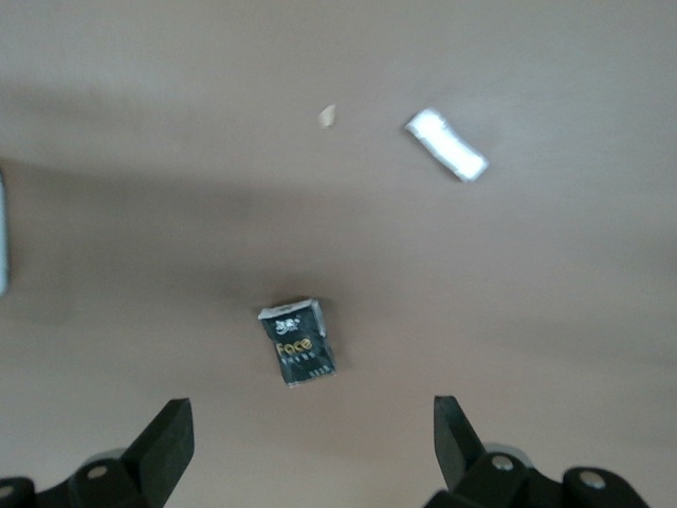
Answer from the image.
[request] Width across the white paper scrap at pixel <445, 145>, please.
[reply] roughly 2.5 cm
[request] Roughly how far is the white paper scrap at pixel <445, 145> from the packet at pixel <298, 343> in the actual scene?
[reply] Best guess: 20.9 cm.
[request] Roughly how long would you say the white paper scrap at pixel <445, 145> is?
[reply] I'd say 7.3 cm.
